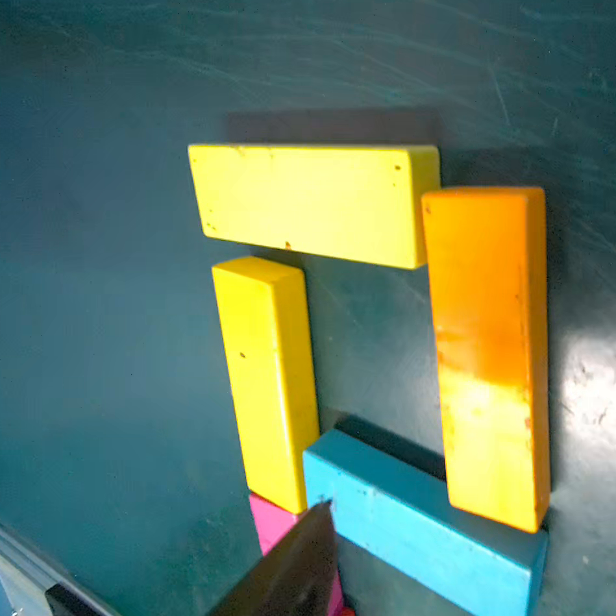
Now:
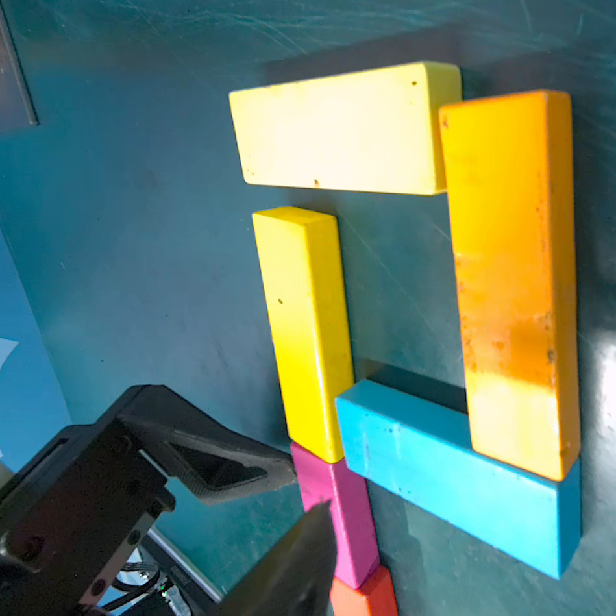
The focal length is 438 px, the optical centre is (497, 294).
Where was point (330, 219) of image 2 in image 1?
[297, 273]
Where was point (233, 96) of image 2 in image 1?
[192, 149]
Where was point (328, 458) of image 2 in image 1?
[292, 509]
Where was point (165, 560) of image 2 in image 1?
[82, 611]
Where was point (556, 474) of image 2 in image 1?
[530, 526]
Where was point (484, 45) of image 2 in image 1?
[463, 131]
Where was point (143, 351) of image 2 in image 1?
[62, 390]
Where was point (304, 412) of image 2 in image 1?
[265, 464]
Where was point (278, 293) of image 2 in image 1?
[239, 346]
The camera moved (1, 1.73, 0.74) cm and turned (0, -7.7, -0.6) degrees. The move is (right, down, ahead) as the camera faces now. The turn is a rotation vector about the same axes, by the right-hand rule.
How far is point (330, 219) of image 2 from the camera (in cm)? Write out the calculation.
Match in image 1: (297, 273)
Lens distortion: small
Corrected for the turn = (297, 273) rotated by (0, 7.7, 0.6) degrees = (365, 272)
Disparity in y = 272 - 219 = 53 px
Pixels from centre = 272 - 294 = -22 px
Depth = (focal length × move down - pixels from centre × move ahead) / disparity = (438 × 1.73 - (-22) × 0.74) / 53 = (757.74 - (-16.28)) / 53 = 774.02 / 53 = 14.6 cm
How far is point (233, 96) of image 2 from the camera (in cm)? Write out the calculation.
Match in image 1: (192, 149)
Lens distortion: small, but non-square pixels can throw off triangulation
Estimated depth ≈ 14.6 cm
